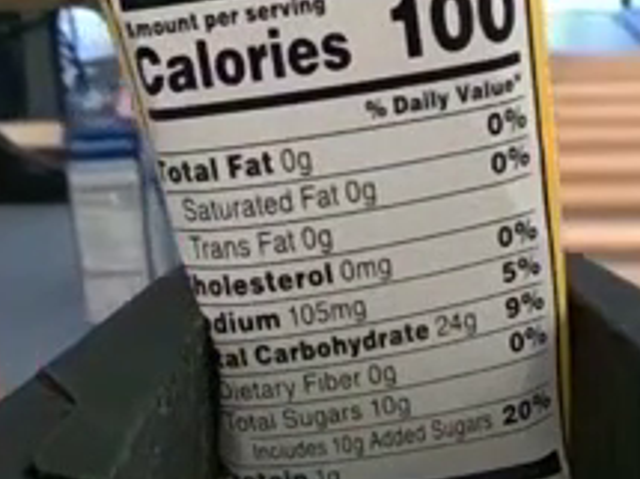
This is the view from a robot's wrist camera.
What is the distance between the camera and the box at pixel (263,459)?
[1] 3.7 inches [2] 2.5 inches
1
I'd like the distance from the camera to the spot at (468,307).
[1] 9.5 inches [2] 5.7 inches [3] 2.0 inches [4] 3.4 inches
4
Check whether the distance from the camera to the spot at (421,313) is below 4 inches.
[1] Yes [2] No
1
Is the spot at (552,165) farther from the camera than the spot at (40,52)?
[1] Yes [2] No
2
